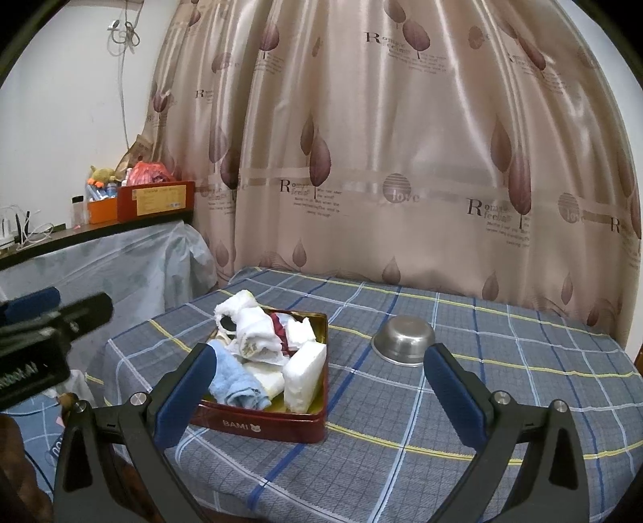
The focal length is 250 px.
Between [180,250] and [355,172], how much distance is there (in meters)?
0.73

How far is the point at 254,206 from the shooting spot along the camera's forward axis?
0.74m

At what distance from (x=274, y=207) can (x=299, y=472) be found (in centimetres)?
71.7

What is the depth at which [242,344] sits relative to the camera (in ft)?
0.93

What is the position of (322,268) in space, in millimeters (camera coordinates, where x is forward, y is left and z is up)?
(741, -6, 16)

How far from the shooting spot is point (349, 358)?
381mm

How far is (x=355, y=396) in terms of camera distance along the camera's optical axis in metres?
0.30

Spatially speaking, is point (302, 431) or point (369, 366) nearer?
point (302, 431)

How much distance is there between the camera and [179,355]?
34.7 centimetres

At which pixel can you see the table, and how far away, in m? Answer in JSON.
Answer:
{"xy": [375, 416], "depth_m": 0.263}

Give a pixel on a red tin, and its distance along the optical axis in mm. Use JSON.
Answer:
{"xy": [256, 422], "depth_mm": 216}

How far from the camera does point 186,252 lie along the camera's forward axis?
0.91 metres

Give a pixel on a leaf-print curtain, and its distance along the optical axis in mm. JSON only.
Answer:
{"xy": [362, 160], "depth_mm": 576}

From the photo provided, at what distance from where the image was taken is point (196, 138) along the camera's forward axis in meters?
0.84

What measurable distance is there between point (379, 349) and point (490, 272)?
38.5 cm

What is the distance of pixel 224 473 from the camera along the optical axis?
17.0 cm

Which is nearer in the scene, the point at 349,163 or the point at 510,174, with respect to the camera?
the point at 510,174

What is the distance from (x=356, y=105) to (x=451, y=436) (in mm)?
717

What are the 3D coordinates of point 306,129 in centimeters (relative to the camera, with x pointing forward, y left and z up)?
(63.4, 4.0, 41.9)

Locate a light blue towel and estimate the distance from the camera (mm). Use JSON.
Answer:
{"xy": [236, 386], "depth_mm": 238}

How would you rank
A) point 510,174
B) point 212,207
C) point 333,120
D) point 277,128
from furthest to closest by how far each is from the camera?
point 212,207 > point 277,128 > point 333,120 > point 510,174

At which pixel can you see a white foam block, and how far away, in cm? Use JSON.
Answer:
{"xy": [306, 374], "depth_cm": 25.0}

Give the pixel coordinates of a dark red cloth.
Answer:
(279,328)
